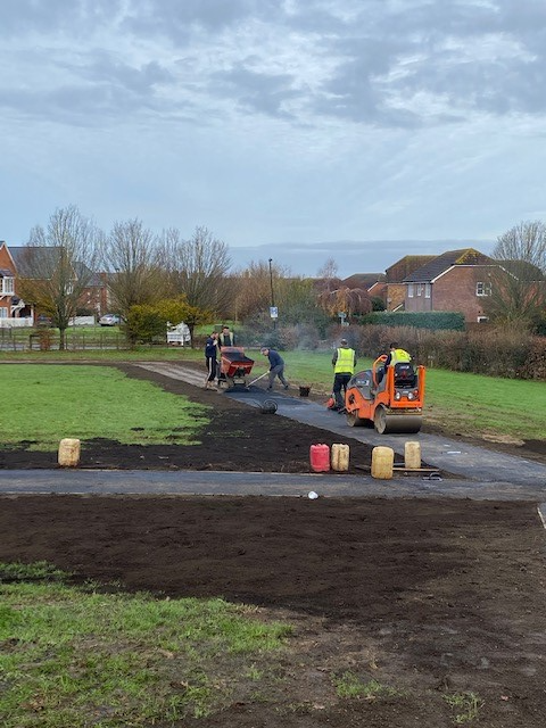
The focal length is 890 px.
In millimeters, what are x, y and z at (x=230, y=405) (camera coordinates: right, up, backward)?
(-1296, -1261, -26922)

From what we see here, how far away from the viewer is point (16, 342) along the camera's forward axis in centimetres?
6334

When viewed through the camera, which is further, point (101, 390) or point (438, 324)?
point (438, 324)

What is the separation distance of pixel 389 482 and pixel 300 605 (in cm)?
744

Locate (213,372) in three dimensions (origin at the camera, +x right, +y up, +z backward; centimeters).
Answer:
(-215, -31, -3192)

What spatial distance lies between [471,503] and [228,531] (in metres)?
4.53

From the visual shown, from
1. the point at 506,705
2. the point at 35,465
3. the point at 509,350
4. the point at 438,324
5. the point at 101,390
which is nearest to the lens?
the point at 506,705

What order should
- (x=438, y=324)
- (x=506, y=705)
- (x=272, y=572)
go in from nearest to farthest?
(x=506, y=705)
(x=272, y=572)
(x=438, y=324)

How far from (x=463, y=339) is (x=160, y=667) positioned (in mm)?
40488

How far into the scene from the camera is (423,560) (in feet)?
32.3

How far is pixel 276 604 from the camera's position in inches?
320

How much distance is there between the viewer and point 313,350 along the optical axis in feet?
188

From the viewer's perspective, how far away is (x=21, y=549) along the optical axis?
9.98 metres

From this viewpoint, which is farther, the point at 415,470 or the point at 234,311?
the point at 234,311

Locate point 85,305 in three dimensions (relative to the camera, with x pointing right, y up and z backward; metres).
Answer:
(-14.04, 4.40, -66.50)

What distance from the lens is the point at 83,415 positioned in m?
23.5

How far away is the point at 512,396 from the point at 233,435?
15.9m

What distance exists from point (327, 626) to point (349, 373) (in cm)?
1666

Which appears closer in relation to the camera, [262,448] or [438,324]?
[262,448]

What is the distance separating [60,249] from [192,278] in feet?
32.4

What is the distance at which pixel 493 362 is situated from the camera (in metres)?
43.5

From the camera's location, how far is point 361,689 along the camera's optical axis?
20.2 feet

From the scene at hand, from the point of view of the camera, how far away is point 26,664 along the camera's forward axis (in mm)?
6438
